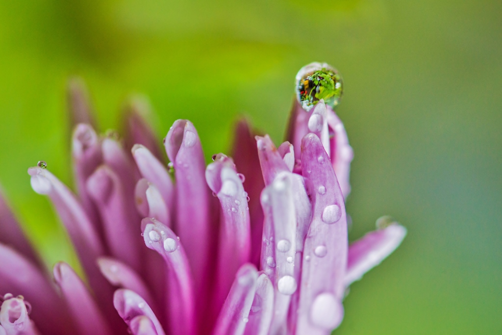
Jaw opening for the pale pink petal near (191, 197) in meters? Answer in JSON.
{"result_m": 0.002}
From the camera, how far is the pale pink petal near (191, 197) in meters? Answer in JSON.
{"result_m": 0.039}
